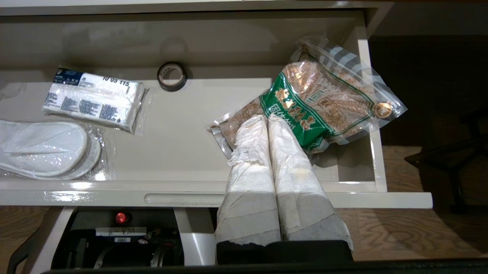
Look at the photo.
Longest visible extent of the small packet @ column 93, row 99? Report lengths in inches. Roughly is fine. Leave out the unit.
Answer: 8
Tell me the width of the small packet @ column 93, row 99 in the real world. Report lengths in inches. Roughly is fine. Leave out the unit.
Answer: 4
